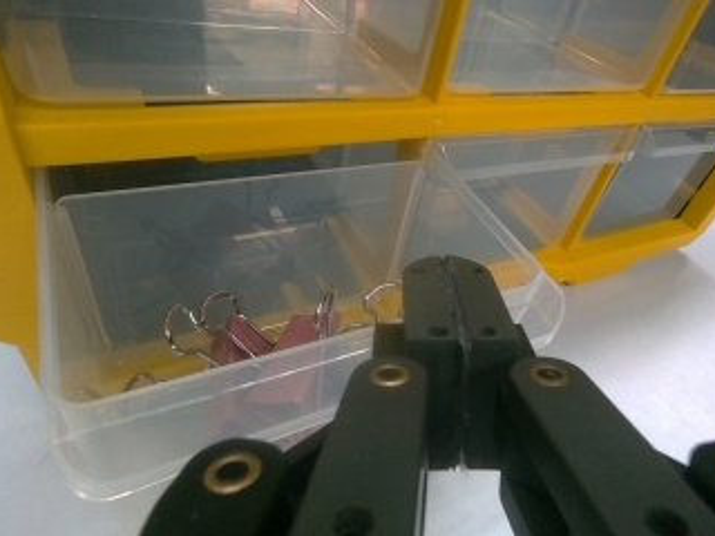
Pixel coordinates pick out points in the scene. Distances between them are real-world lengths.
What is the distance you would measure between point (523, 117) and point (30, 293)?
176 mm

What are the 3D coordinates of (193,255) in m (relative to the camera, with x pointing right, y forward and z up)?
(-0.059, 0.180, 0.004)

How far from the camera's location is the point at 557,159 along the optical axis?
0.20 m

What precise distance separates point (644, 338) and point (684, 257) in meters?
0.11

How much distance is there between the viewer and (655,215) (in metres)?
0.31

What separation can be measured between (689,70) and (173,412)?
255 mm

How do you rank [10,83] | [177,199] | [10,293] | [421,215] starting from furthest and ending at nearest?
[421,215], [177,199], [10,293], [10,83]

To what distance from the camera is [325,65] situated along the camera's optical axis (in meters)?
0.15

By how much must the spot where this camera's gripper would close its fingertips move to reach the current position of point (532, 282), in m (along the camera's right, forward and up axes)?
(0.027, 0.009, 0.004)

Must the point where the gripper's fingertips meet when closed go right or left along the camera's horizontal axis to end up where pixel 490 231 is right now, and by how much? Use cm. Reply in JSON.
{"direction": "right", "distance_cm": 2.2}

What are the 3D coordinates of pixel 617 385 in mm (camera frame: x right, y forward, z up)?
(134, 239, -61)

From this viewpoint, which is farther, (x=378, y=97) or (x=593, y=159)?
(x=593, y=159)

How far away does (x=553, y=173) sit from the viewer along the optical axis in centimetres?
23.2

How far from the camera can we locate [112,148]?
130 millimetres

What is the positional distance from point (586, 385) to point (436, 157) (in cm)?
12.1

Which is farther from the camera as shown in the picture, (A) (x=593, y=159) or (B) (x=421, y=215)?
(A) (x=593, y=159)

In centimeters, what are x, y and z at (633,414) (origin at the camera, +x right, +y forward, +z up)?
(13.6, 22.7, -7.2)

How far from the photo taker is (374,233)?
0.638ft

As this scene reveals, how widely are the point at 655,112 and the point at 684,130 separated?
0.04 m

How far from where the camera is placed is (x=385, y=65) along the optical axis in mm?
159

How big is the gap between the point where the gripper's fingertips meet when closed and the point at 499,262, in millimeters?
39

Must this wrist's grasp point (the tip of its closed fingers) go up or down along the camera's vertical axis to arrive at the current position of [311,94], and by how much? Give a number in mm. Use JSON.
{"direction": "up", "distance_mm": 61}

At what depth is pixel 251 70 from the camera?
0.473 feet

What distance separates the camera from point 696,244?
1.155 feet

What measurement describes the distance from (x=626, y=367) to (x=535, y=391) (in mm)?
219

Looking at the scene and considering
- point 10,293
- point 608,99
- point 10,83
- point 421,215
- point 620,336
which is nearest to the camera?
point 10,83

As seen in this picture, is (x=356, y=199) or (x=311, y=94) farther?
(x=356, y=199)
